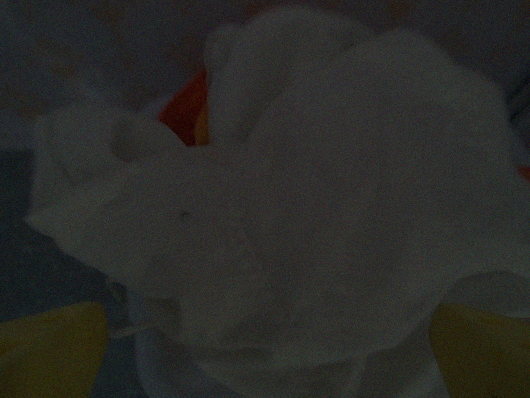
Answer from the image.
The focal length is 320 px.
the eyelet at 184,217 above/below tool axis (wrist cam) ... up by 0.5 centimeters
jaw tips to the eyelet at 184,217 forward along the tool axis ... 5.0 centimeters
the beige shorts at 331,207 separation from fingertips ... 7.5 centimeters
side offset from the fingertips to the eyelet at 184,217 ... left by 3.6 centimeters
